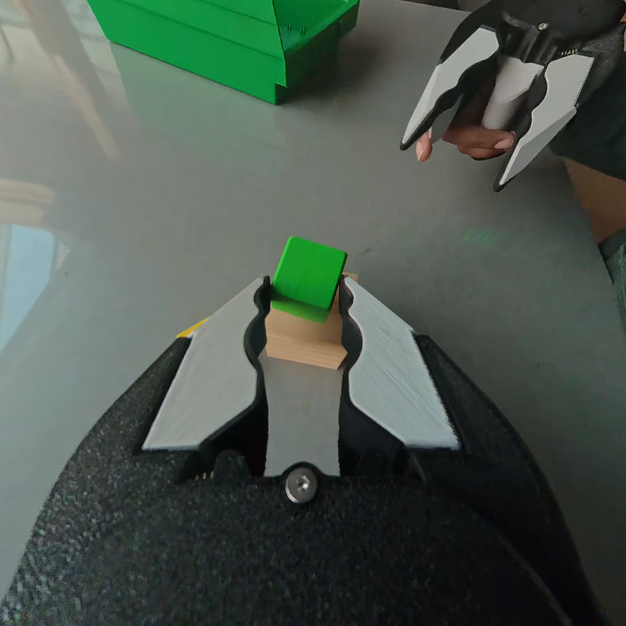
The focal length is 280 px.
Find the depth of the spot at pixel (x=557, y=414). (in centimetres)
20.3 centimetres
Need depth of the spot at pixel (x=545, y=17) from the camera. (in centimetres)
18.9 centimetres
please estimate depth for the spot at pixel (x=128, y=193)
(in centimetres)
25.7 centimetres
